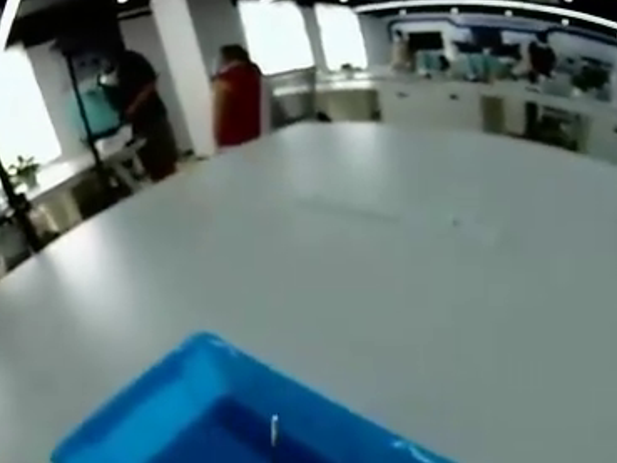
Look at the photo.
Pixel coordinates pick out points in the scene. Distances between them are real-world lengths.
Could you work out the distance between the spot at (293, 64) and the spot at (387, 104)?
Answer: Roughly 271.6 cm
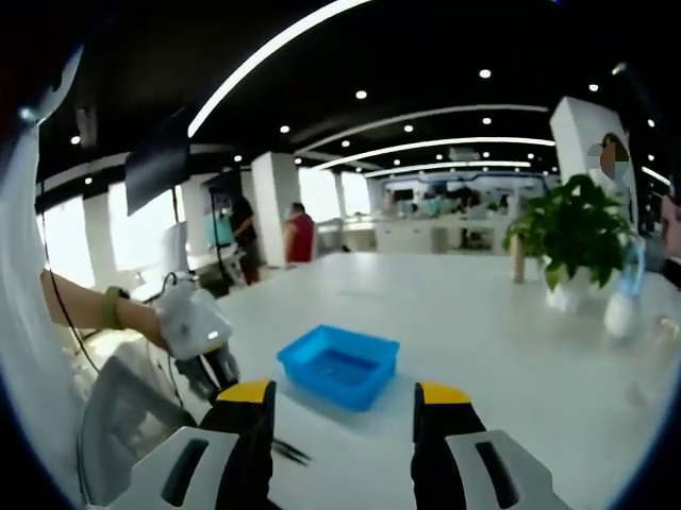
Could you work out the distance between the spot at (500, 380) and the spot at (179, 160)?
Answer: Roughly 114.0 cm
